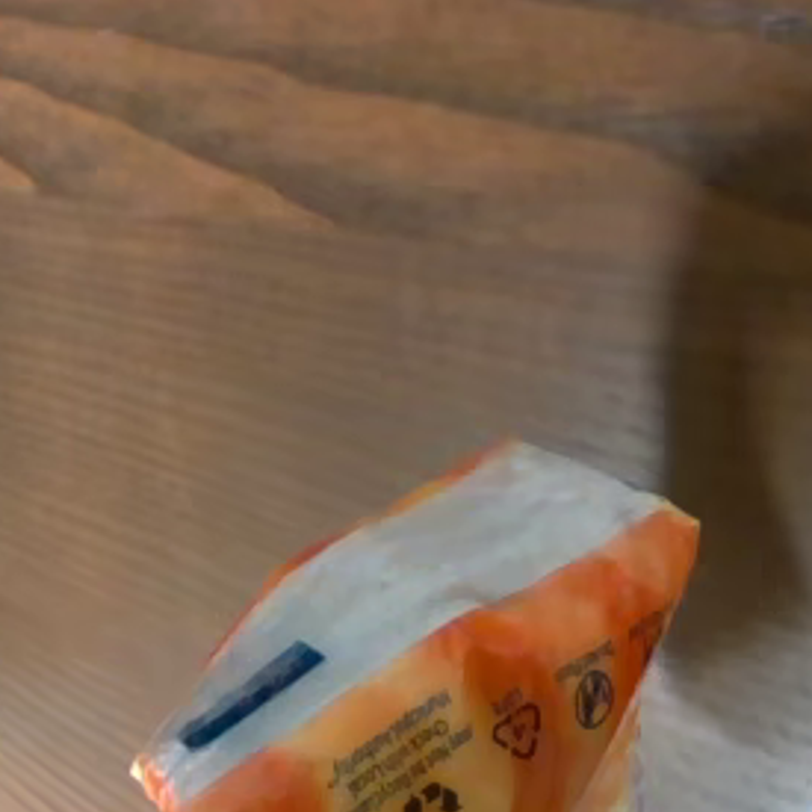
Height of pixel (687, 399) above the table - 0.0cm
